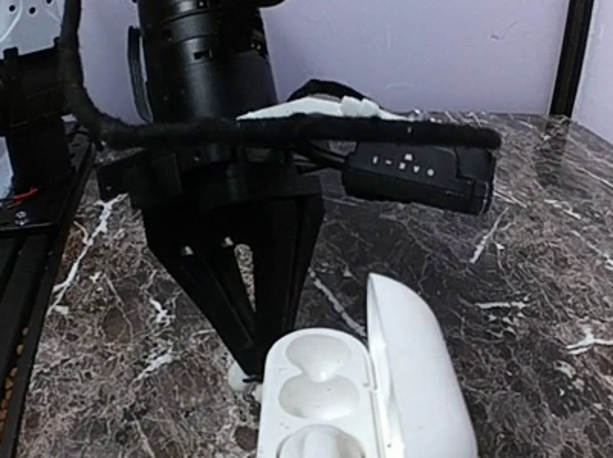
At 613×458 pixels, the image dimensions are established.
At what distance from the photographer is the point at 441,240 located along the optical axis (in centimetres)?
42.5

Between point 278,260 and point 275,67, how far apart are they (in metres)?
0.556

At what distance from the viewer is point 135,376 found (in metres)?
0.286

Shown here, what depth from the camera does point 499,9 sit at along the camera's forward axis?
72.5 cm

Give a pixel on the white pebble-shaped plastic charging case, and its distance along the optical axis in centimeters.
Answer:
[301, 435], 9.0 centimeters

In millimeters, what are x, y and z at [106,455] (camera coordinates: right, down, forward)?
(-103, 114, 237)

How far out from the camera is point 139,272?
374 millimetres

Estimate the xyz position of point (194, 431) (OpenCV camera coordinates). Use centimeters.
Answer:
(-5.9, 10.5, 25.5)

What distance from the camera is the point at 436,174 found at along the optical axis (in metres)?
0.175

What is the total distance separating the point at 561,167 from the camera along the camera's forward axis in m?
0.583

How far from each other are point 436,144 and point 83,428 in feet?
0.742

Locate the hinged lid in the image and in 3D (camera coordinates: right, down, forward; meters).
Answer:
(431, 412), at (0.020, 0.030, 0.080)

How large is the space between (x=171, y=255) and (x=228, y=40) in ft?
0.303

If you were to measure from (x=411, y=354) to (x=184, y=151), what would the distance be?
116 mm

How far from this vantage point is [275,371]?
0.355 ft

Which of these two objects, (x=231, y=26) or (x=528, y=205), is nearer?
(x=231, y=26)

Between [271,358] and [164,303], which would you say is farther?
[164,303]

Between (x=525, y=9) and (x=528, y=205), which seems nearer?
(x=528, y=205)

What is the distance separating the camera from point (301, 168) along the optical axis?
23.0cm
